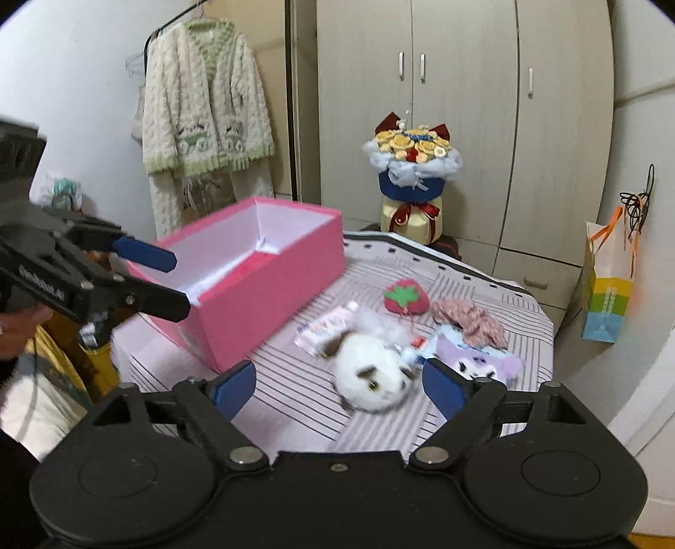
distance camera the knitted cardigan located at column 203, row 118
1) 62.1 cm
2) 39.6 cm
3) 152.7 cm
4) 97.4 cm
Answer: 4
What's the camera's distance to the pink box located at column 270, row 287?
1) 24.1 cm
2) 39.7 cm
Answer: 2
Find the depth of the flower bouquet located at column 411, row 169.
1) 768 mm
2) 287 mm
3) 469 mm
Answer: 1
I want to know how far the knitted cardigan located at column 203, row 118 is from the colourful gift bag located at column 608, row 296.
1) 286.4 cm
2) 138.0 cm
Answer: 2
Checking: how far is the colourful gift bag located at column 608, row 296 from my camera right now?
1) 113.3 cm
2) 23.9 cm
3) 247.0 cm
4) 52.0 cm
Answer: 4
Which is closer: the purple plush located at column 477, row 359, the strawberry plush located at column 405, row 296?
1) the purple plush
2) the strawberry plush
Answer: 1
